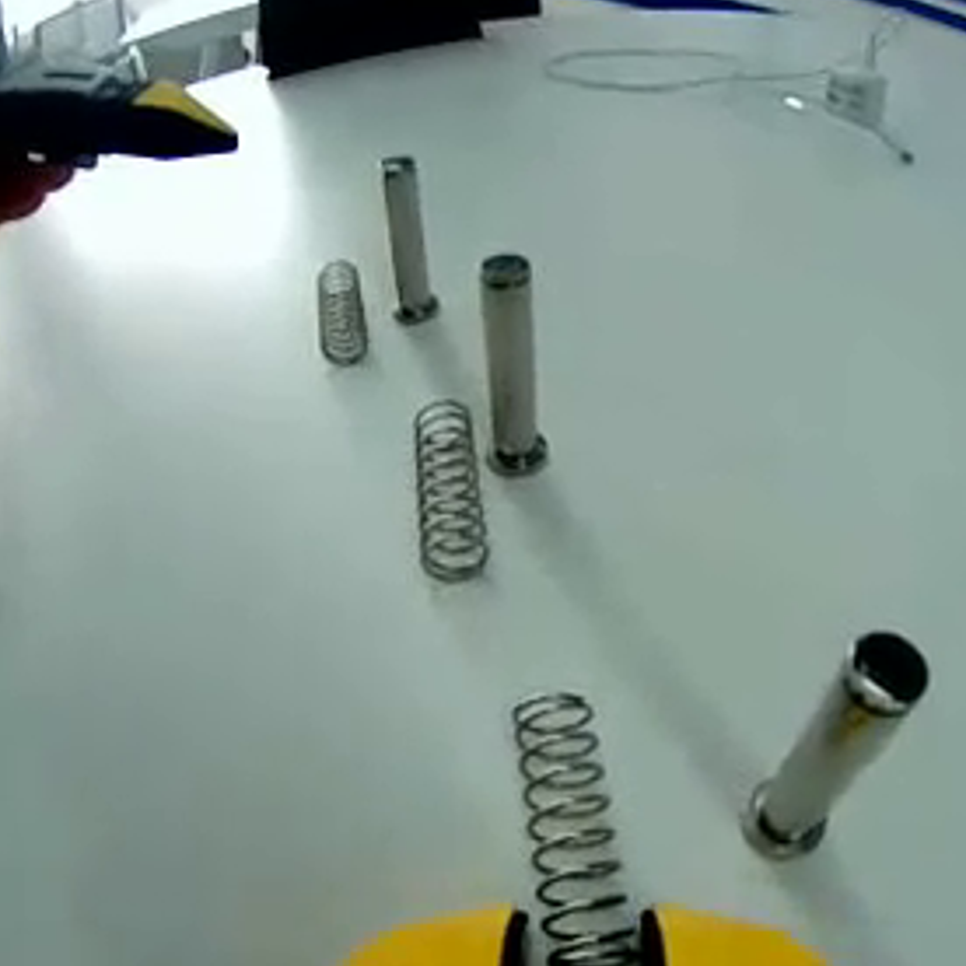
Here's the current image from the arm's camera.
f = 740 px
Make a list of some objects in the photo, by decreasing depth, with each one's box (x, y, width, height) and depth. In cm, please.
1. white power adapter: [826, 66, 63, 64]; 41.0 cm
2. metal spring: [315, 259, 53, 105]; 25.6 cm
3. metal cylinder rod: [382, 158, 56, 168]; 21.0 cm
4. metal spring: [413, 399, 77, 182]; 18.6 cm
5. metal cylinder rod: [480, 256, 66, 220]; 15.1 cm
6. metal cylinder rod: [746, 634, 182, 224]; 8.8 cm

